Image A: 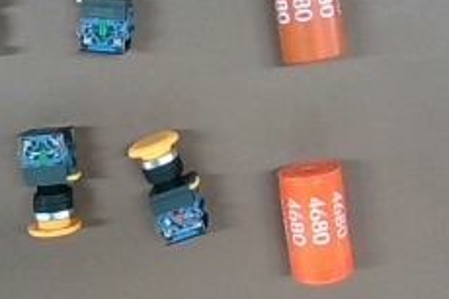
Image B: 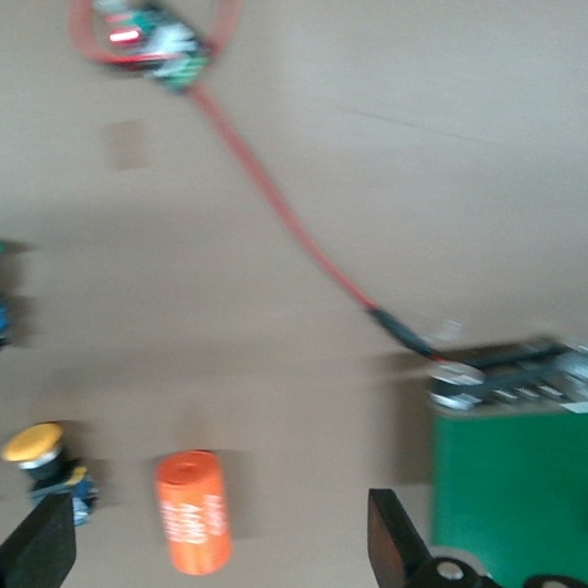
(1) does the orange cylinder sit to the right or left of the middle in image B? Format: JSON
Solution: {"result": "left"}
